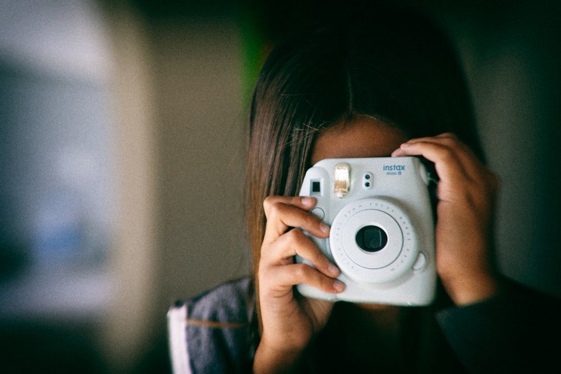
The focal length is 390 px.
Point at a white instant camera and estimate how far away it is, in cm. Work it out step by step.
Position in the image: (376, 229)
Endpoints: (353, 159), (399, 304)
Apparent size = √((399 - 353)² + (304 - 159)²) = 152 px
Physical size ≈ 12.0 cm
Distance = focal length × physical size / apparent size = 390 × 12.0 / 152 = 30.8 cm
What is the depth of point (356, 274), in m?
0.302
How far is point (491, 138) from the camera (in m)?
0.313
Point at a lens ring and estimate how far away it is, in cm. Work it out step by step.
Position in the image: (380, 258)
Endpoints: (335, 217), (412, 264)
Apparent size = √((412 - 335)² + (264 - 217)²) = 90 px
Physical size ≈ 7.0 cm
Distance = focal length × physical size / apparent size = 390 × 7.0 / 90 = 30.3 cm
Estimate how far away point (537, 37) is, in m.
0.297
